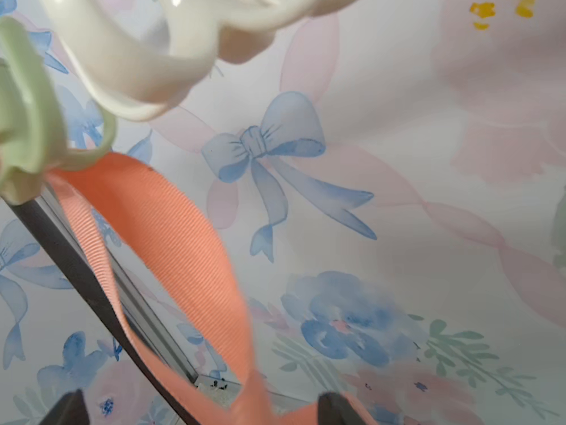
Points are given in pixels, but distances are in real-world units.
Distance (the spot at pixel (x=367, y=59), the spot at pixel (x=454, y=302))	223 mm.
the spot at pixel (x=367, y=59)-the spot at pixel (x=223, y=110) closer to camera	The spot at pixel (x=367, y=59).
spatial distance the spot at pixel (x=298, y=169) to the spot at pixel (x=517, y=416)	310 mm.
